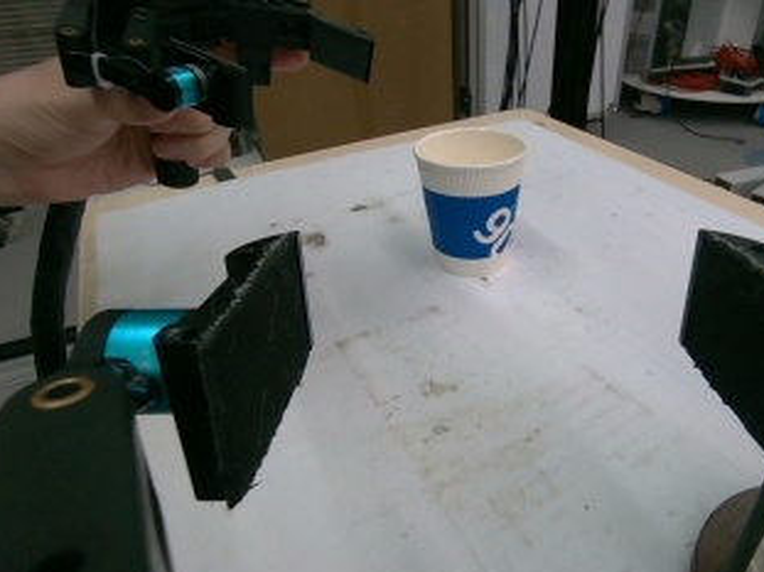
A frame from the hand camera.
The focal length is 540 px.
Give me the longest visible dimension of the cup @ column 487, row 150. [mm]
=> Around 111 millimeters, longest side.
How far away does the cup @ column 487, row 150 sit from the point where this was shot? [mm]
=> Looks like 404 millimeters.
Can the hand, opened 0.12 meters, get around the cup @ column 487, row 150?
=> Yes.
